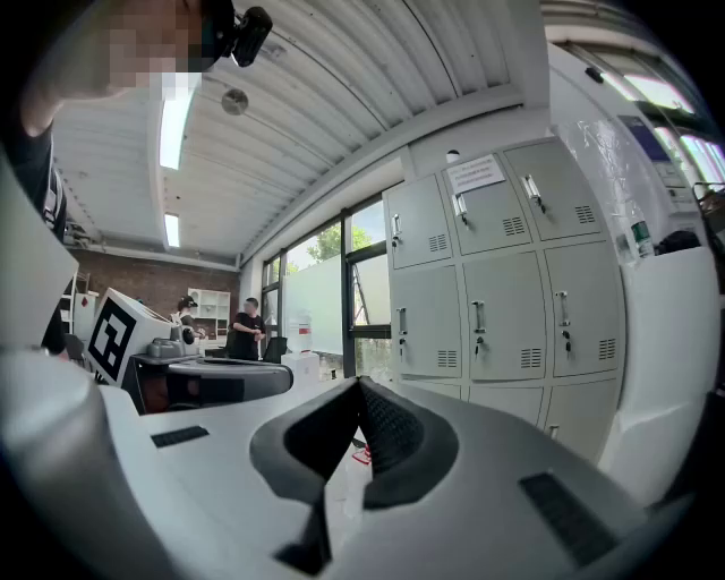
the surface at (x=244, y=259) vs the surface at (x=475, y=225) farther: the surface at (x=244, y=259)
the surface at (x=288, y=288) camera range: 2.76 m
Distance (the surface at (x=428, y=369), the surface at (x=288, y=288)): 2.66 m
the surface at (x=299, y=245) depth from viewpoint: 2.70 m
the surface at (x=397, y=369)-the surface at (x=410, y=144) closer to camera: the surface at (x=397, y=369)
